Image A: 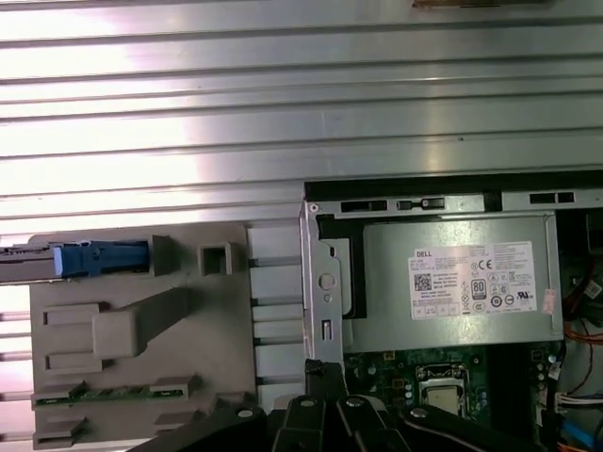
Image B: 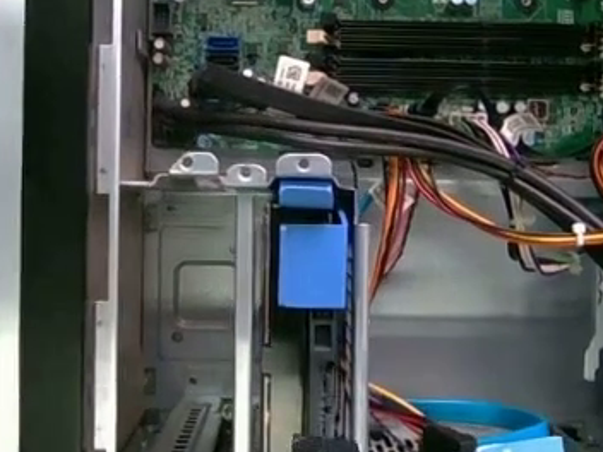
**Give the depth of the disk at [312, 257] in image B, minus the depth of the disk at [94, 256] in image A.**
-3.5 centimeters

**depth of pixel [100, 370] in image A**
35.4 centimeters

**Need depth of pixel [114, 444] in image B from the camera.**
20.2 centimeters

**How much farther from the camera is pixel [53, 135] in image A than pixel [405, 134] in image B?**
9.7 centimeters

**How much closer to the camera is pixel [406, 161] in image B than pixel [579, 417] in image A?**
5.3 centimeters

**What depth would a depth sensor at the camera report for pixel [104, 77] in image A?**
38.2 centimeters

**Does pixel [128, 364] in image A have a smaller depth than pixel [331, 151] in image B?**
no

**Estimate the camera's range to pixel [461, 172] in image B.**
36.5 centimeters

